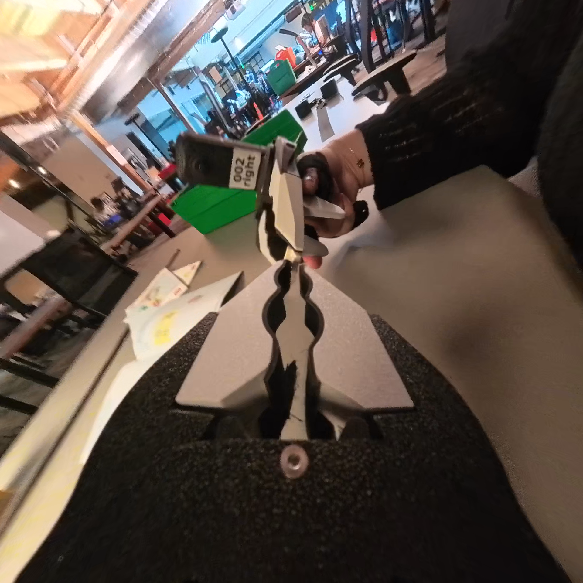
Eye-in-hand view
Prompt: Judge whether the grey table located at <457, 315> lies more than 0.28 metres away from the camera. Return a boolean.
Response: False

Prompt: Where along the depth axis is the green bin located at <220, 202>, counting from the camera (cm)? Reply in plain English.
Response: The green bin located at <220, 202> lies at roughly 52.4 centimetres from the camera.

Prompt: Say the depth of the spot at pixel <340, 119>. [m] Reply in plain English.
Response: From where the picture was taken, the spot at pixel <340, 119> is about 0.867 metres away.

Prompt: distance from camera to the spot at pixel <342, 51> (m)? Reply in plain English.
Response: In camera coordinates, the spot at pixel <342, 51> has a depth of 3.527 metres.

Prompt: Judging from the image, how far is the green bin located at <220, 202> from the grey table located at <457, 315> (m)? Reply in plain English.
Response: From the green bin located at <220, 202> to the grey table located at <457, 315> it is 0.491 metres.

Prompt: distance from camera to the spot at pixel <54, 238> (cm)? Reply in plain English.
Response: The z-distance from the camera to the spot at pixel <54, 238> is 163.9 centimetres.

